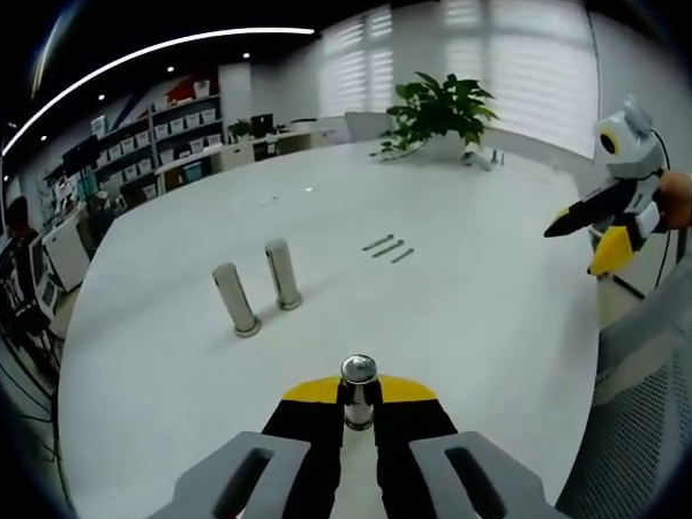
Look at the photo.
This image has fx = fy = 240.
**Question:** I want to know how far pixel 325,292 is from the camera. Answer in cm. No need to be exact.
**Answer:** That's 24 centimeters.

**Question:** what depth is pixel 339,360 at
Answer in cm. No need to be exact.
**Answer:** Roughly 17 centimeters from the viewpoint.

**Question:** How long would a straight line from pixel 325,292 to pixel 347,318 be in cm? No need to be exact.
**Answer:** Around 4 centimeters.

